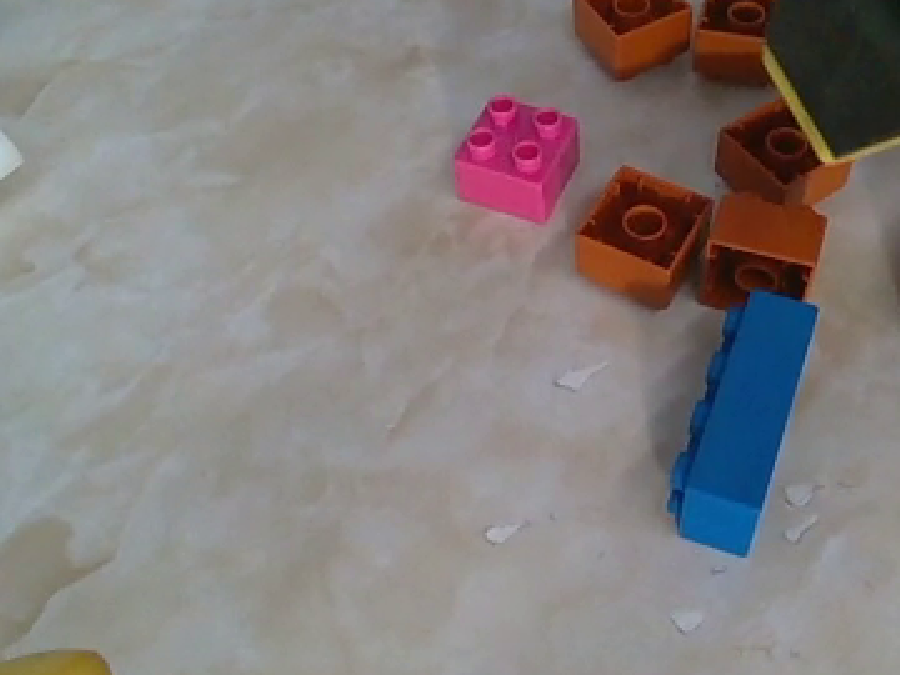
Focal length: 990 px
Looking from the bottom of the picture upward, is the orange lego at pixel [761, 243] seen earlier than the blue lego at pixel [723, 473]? no
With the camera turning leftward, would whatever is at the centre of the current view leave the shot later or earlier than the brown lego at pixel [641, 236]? later
